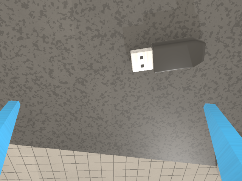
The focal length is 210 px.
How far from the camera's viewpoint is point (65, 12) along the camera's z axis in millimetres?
104

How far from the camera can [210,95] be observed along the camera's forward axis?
0.463 feet

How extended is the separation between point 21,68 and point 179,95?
0.102m

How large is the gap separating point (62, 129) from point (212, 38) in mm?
116

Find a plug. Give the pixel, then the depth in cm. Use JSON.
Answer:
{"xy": [169, 55], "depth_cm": 11.3}

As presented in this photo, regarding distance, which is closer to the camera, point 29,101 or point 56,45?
point 56,45

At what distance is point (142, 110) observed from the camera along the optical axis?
0.145 meters

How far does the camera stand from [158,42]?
11.4 cm

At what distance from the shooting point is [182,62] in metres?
0.116

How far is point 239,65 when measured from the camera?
0.129m

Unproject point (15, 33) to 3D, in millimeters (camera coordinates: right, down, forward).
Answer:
(-57, -31, 109)

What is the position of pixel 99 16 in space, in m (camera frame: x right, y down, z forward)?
(-0.011, -0.038, 0.107)

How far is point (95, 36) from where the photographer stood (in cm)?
11.3

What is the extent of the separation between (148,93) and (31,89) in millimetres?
76

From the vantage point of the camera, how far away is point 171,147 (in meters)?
0.171

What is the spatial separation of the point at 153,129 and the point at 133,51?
6.9 centimetres
